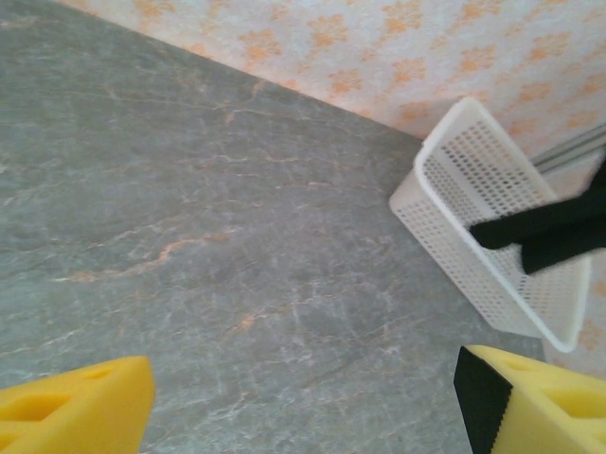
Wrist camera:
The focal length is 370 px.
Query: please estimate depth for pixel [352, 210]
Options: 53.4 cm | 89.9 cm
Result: 53.4 cm
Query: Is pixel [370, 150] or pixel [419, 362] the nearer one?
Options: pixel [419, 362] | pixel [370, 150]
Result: pixel [419, 362]
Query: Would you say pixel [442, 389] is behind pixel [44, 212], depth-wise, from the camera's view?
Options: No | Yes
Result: Yes
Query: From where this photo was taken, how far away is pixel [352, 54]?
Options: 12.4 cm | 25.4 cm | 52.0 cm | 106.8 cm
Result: 52.0 cm
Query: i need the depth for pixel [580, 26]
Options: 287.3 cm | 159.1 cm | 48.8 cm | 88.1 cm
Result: 48.8 cm
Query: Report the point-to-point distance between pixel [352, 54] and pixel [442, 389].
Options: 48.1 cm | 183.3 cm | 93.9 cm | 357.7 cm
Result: 48.1 cm
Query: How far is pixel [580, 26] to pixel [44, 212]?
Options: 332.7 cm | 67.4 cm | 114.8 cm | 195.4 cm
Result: 67.4 cm
